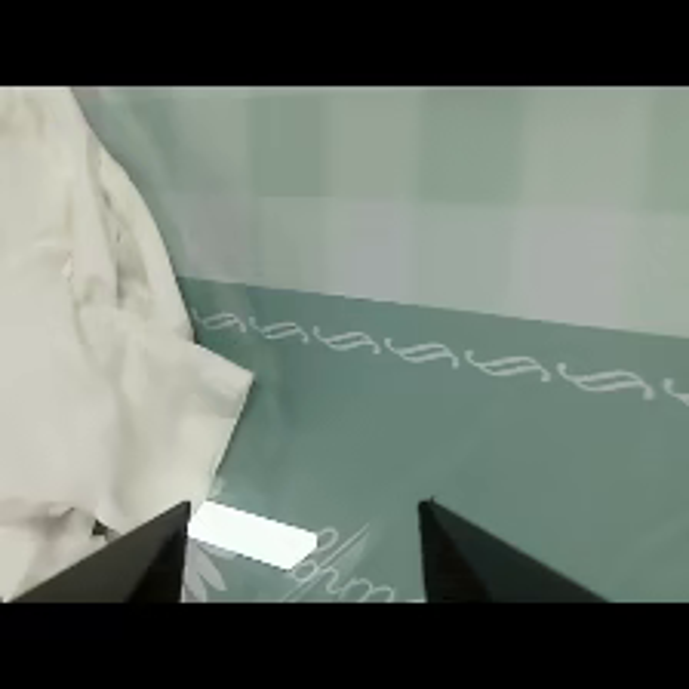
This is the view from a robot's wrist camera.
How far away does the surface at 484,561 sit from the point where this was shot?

6.0 in

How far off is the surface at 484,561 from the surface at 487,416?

5.1 in

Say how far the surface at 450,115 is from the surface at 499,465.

5.3 in

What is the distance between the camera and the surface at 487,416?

10.9 in

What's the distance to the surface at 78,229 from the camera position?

14.5 in

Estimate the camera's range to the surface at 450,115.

9.9 in

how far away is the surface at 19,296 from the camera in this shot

15.3 in

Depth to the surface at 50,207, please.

14.7 in

